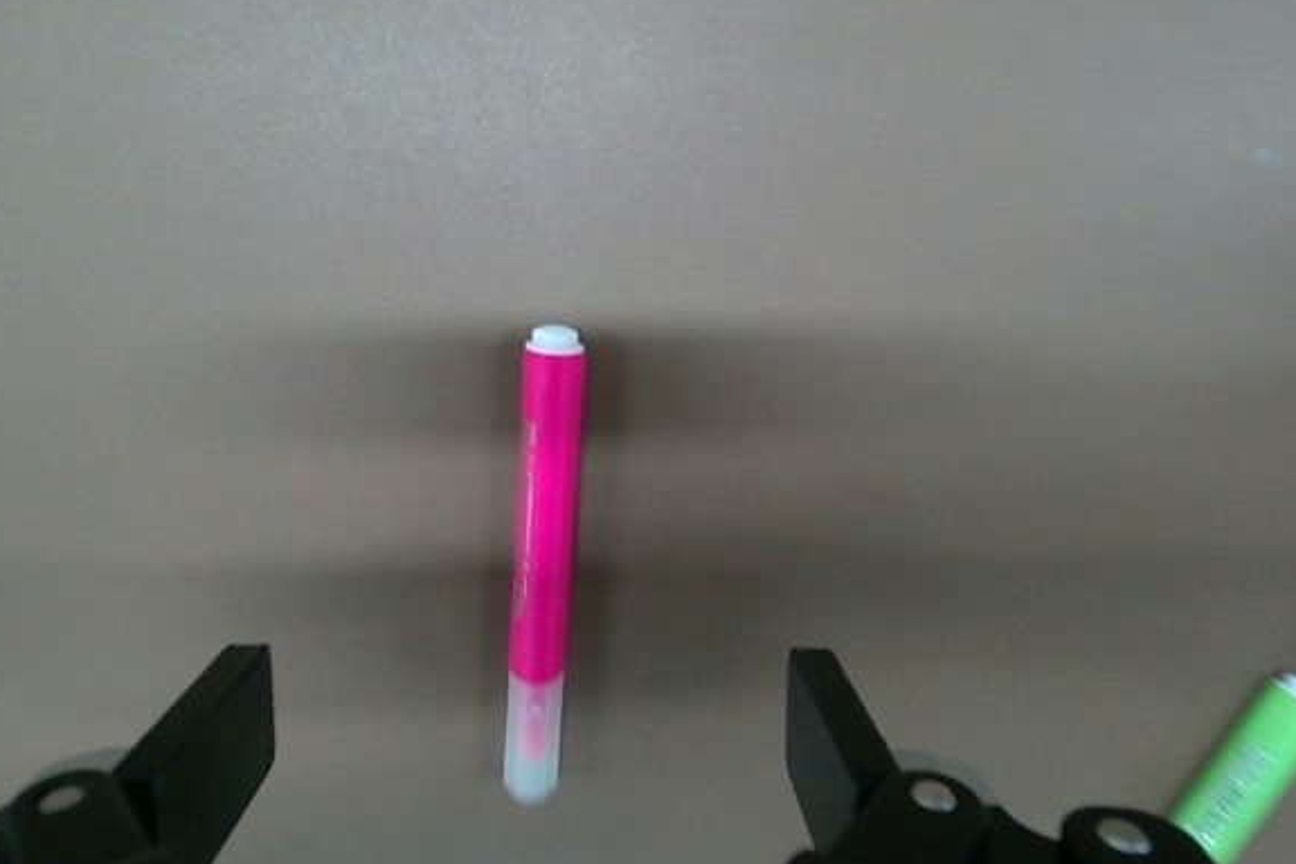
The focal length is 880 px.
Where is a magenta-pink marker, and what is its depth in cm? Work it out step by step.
Position in the image: (552, 374)
Edges: (515, 563), (572, 566)
Apparent size = √((572 - 515)² + (566 - 563)²) = 57 px
True size ≈ 1.5 cm
Distance from the camera = focal length × true size / apparent size = 880 × 1.5 / 57 = 23.2 cm
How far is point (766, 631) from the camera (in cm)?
24.8
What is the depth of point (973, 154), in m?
0.227
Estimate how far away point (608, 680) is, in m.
0.249
